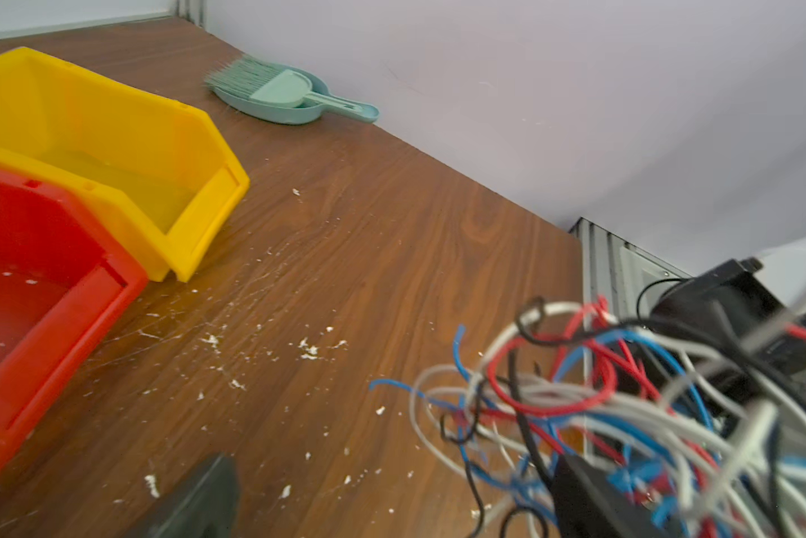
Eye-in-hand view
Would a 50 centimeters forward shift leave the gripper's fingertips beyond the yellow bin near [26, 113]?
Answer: yes
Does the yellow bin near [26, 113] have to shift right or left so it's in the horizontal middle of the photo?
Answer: right
